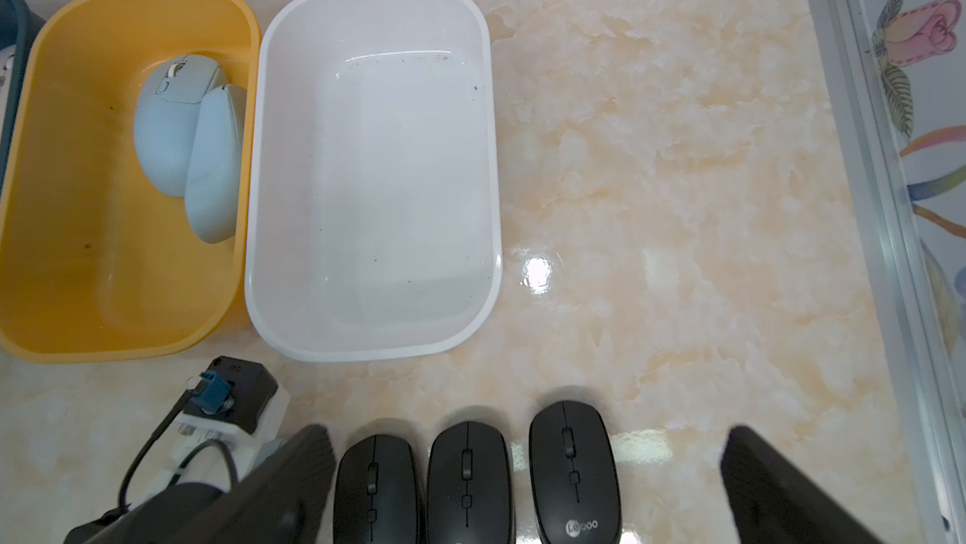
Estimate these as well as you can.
If only the left half of the picture were blacked out, would the yellow bin at (106,283) be mostly blacked out too?
(1) yes
(2) no
1
To centre the yellow bin at (106,283) in the shot, which way should the camera pan, left or right?
(1) left
(2) right
1
